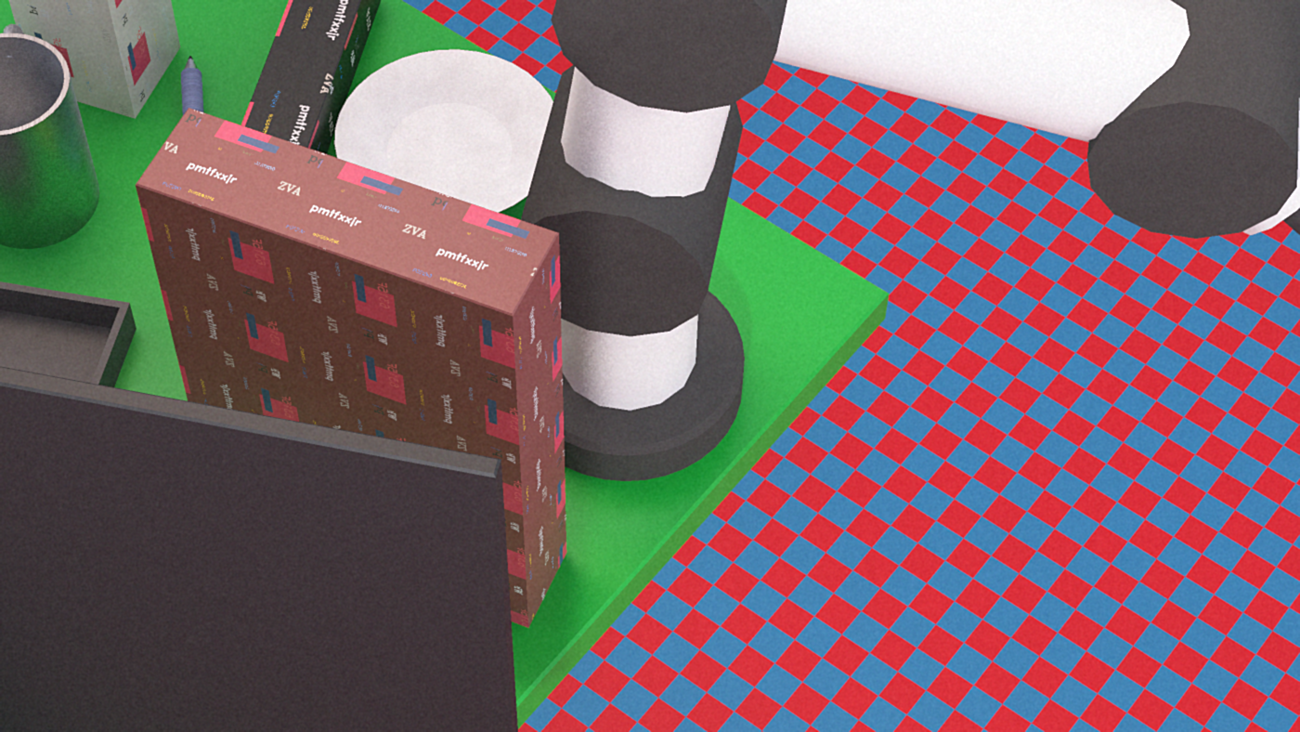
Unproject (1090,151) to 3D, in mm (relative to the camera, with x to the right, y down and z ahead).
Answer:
(221, -108, 1254)

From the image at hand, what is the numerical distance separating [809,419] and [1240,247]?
51.9cm

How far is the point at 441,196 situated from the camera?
1180 millimetres

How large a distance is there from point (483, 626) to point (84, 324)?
0.609 m

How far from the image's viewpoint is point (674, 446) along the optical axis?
4.639 feet

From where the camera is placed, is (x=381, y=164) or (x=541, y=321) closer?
(x=541, y=321)

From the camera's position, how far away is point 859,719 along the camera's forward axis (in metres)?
2.328

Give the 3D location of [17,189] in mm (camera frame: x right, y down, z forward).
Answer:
(-376, -105, 1481)

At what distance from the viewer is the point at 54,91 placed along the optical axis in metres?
1.515

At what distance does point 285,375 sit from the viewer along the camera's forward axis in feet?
4.159

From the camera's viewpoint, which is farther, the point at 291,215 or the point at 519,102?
the point at 519,102

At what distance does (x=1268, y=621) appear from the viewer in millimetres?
2394

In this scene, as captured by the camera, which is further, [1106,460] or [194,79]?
[1106,460]

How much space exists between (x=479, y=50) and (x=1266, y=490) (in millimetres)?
1167

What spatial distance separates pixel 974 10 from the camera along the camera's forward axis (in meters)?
1.186

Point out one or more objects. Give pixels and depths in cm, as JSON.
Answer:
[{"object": "mug", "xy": [42, 149], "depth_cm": 146.3}, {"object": "box", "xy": [366, 313], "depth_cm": 119.0}]

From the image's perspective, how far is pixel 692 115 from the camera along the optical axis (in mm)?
1216

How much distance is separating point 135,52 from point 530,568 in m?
0.456
